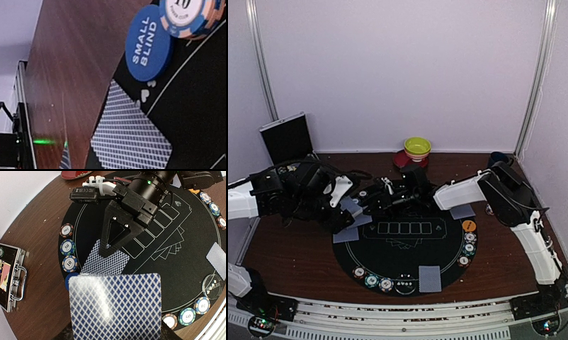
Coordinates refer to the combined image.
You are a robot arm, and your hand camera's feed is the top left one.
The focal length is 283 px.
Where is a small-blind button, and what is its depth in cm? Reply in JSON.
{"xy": [148, 43], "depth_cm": 16.7}
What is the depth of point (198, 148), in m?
0.12
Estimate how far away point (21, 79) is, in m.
0.60
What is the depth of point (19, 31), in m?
0.59
